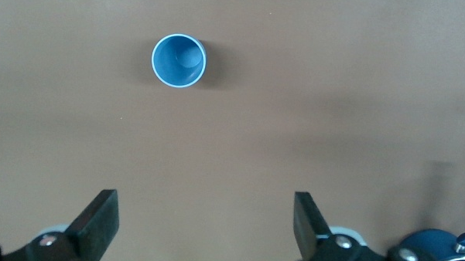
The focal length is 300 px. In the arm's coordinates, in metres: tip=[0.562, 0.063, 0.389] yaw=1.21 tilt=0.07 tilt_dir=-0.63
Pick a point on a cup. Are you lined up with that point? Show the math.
Cup: pixel (179, 54)
Going straight down, the gripper lands at: (224, 83)
Error right in the picture ≈ -0.080 m
Error up in the picture ≈ 0.055 m
Picture right, in the arm's axes = (cos(yaw), sin(yaw)) = (cos(1.21), sin(1.21)) = (0.353, 0.936)
Picture up, in the arm's axes = (-sin(yaw), cos(yaw)) = (-0.936, 0.353)
Move = error right × picture right + error up × picture up = -0.080 × (0.353, 0.936) + 0.055 × (-0.936, 0.353) = (-0.080, -0.055) m
New position = tip + move = (0.562, 0.063) + (-0.080, -0.055) = (0.482, 0.008) m
Length of the move = √((-0.080)² + (-0.055)²) = 0.097 m
Lined up (within 0.02 m)? 0.097 ≥ 0.02, so no
